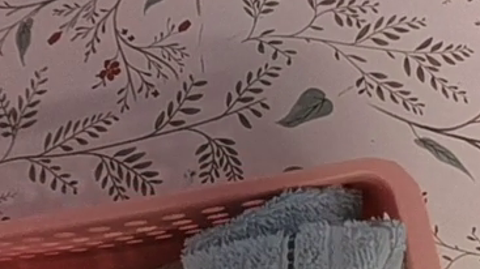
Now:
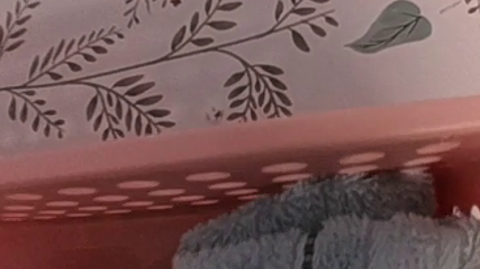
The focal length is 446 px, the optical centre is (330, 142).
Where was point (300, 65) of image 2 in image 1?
[245, 138]
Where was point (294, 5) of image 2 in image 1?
[239, 95]
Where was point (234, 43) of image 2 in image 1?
[200, 124]
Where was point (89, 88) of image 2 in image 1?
[95, 157]
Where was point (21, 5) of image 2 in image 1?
[30, 92]
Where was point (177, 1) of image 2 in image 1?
[156, 93]
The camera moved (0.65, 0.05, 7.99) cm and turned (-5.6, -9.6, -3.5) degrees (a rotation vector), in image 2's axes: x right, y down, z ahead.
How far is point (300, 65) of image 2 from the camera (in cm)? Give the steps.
Same point in image 1: (245, 138)
Lens distortion: small
With the camera's turn undone = (245, 138) rotated by (5.6, 9.6, 3.5) degrees = (322, 92)
Shift in y = 92 - 65 = 27 px
Pixels from centre = 92 - 142 = -50 px
Depth = (focal length * move down - pixels from centre * move ahead) / shift = (446 * 0.05 - (-50) * 7.99) / 27 = (22.3 - (-399.5)) / 27 = 421.8 / 27 = 15.6 cm
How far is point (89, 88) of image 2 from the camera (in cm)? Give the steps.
Same point in image 1: (95, 157)
Lens distortion: too large to triangulate
Depth ~ 15.9 cm
